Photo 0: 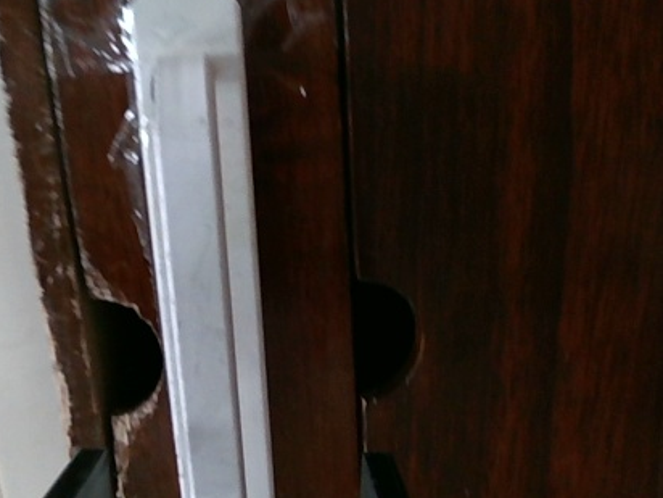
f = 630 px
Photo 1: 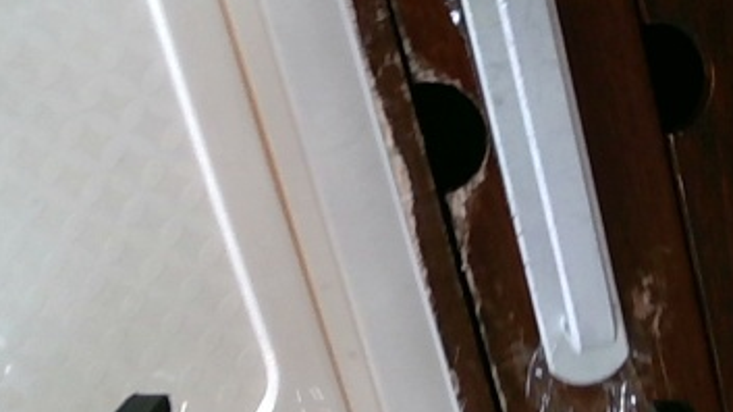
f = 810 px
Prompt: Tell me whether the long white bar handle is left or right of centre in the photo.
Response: Right

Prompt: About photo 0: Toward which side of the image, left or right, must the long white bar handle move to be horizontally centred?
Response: Right

